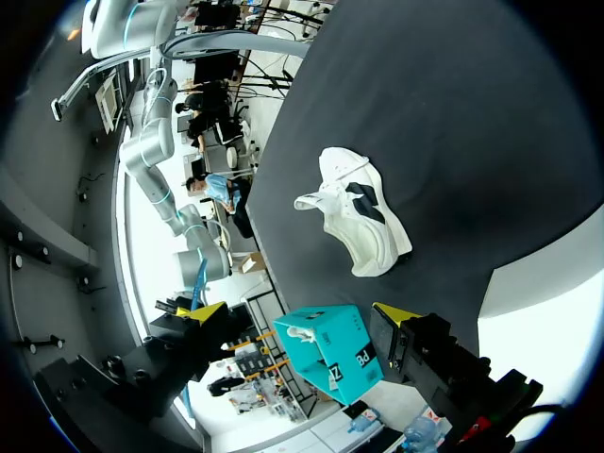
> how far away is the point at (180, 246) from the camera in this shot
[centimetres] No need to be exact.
Roughly 301 centimetres
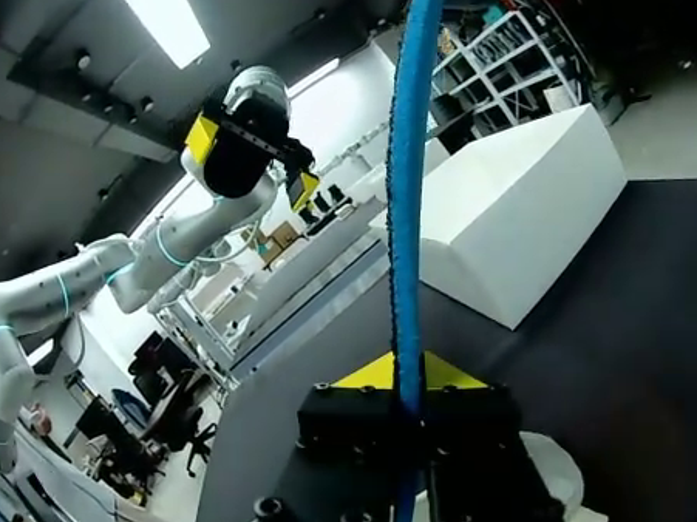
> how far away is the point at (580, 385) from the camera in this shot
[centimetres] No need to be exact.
Roughly 22 centimetres
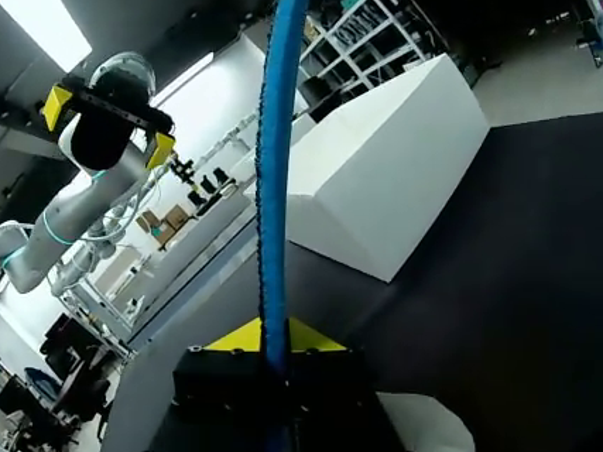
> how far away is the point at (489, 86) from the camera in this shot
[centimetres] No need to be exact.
Roughly 221 centimetres
